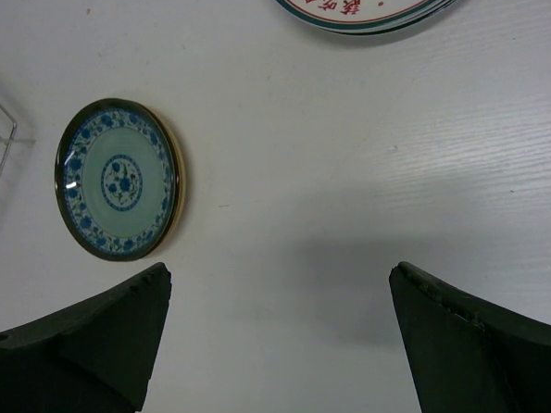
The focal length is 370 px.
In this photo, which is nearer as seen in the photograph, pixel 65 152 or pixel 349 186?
pixel 349 186

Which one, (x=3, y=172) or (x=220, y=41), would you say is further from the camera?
(x=3, y=172)

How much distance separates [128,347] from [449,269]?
21.4 cm

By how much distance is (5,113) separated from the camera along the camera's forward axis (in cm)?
44.5

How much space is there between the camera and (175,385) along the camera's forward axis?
1.172 ft

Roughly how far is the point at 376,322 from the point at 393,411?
69mm

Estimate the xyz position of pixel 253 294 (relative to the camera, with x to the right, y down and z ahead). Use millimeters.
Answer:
(-19, 76, 313)

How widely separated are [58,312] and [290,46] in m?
0.254

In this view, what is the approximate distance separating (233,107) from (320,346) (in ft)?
0.690

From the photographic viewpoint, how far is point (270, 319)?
0.308m

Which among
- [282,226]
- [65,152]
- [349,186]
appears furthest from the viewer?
[65,152]

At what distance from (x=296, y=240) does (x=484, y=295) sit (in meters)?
0.139

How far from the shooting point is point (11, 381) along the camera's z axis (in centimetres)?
6.3

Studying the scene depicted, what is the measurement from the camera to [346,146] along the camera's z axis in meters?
0.272

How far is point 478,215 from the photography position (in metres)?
0.237

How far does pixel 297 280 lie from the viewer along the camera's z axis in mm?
295

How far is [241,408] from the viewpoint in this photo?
0.326 m

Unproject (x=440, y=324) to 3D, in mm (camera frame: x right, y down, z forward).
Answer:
(47, 33, 100)

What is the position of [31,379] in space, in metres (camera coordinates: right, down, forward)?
(-0.045, 0.032, 0.067)

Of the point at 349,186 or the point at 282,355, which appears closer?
the point at 349,186

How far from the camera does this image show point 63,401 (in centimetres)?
7.7

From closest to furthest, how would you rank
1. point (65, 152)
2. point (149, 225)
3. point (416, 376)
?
1. point (416, 376)
2. point (149, 225)
3. point (65, 152)

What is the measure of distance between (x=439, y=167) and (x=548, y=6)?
11.1cm
